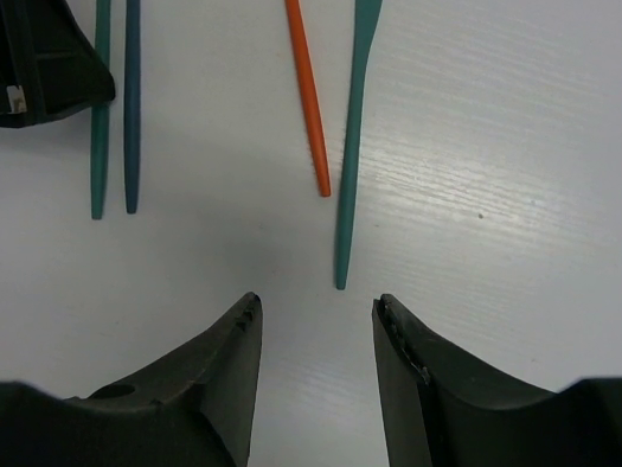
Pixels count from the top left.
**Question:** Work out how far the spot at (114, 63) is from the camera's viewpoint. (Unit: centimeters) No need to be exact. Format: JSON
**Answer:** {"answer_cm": 25}

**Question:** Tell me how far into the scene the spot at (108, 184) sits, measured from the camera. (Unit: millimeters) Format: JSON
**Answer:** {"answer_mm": 254}

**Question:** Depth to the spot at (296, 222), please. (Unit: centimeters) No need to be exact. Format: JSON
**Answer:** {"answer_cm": 25}

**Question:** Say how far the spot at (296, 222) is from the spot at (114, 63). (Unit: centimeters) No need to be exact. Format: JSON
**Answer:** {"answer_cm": 13}

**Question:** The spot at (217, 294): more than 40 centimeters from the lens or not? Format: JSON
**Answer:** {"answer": false}

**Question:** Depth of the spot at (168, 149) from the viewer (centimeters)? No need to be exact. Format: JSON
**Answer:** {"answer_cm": 25}

